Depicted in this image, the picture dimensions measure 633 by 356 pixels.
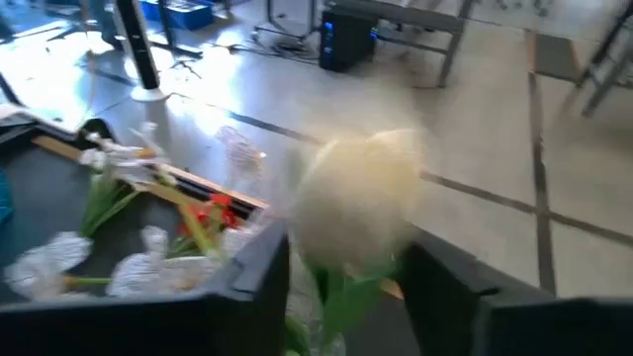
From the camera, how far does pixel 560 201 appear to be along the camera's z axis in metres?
2.037

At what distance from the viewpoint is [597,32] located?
4.481m

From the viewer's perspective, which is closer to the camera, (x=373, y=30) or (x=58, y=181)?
(x=58, y=181)

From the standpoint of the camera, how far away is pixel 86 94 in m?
2.505

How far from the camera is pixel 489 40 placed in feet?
14.109

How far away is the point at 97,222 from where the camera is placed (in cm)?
48.9

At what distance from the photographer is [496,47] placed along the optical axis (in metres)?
4.097

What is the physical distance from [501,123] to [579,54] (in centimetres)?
250.2

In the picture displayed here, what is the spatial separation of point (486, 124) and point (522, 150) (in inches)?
15.44

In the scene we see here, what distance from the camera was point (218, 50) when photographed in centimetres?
336.6

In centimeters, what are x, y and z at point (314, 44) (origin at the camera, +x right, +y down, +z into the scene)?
(-9.8, -149.3, 358.7)

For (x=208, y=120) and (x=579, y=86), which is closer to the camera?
(x=208, y=120)

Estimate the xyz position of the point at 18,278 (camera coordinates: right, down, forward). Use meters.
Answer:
(-0.398, 0.131, 0.416)

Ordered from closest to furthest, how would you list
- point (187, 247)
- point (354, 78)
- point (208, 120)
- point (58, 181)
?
1. point (187, 247)
2. point (58, 181)
3. point (208, 120)
4. point (354, 78)

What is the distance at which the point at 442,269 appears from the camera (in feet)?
0.240

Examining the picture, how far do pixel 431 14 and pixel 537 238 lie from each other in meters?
2.141

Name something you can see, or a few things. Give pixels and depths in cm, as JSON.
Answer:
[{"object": "white flower", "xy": [361, 214], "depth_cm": 8.4}]

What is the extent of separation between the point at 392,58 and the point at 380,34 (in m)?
0.377
